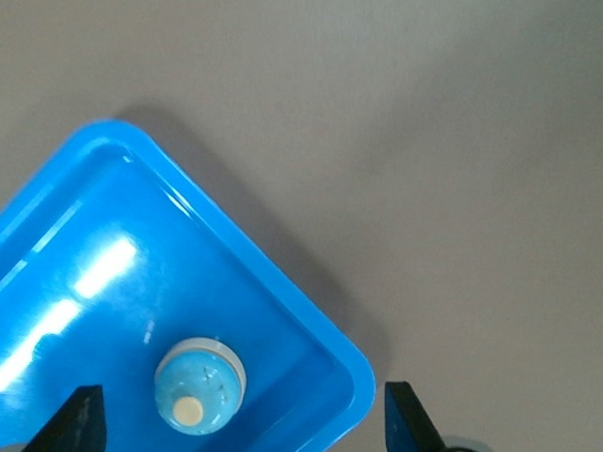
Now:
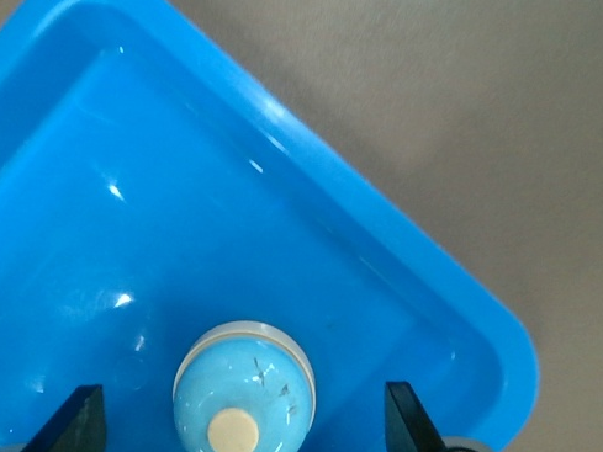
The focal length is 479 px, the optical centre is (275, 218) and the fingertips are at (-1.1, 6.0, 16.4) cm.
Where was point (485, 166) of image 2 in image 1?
[366, 255]
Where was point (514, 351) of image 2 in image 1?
[360, 375]
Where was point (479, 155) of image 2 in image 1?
[363, 248]
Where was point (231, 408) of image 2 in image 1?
[187, 396]
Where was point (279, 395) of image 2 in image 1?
[217, 390]
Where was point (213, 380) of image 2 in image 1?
[179, 377]
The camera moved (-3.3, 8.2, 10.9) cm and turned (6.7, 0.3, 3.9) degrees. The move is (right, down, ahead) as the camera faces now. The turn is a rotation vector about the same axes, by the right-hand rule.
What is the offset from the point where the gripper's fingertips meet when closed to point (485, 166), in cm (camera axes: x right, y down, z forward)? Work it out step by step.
Match in image 1: (366, 255)
Lens distortion: small
Corrected for the turn = (366, 255) rotated by (-6.7, -0.3, -3.9) degrees = (369, 306)
Shift in y = 306 - 166 = 140 px
Pixels from centre = 306 - 218 = 88 px
Depth = (focal length × move down - pixels from centre × move ahead) / shift = (479 × 8.2 - 88 × 10.9) / 140 = (3927.8 - 959.2) / 140 = 2968.6 / 140 = 21.2 cm
Right of the camera = (x - centre x) × depth / focal length = (485 - 275) × 21.2 / 479 = 9.3 cm
Down from the camera = (y - centre y) × depth / focal length = (166 - 218) × 21.2 / 479 = -2.3 cm
Offset = (right, down, depth) - fingertips = (9.3, -2.3, 21.2) - (-1.1, 6.0, 16.4) = (10.4, -8.3, 4.8) cm
Would closing now pinch that exact spot? no
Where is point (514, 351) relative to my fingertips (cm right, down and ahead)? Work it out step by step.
Match in image 1: (360, 375)
Lens distortion: small
Corrected for the turn = (360, 375) rotated by (-6.7, -0.3, -3.9) degrees = (374, 433)
Shift in x = 374 - 514 = -140 px
Pixels from centre = 374 - 275 = 99 px
Depth = (focal length × move right - pixels from centre × move ahead) / shift = (479 × (-3.3) - 99 × 10.9) / (-140) = (-1580.7 - 1079.1) / (-140) = -2659.8 / (-140) = 19.0 cm
Right of the camera = (x - centre x) × depth / focal length = (514 - 275) × 19.0 / 479 = 9.5 cm
Down from the camera = (y - centre y) × depth / focal length = (351 - 218) × 19.0 / 479 = 5.3 cm
Offset = (right, down, depth) - fingertips = (9.5, 5.3, 19.0) - (-1.1, 6.0, 16.4) = (10.6, -0.7, 2.6) cm
Would closing now pinch that exact spot? no
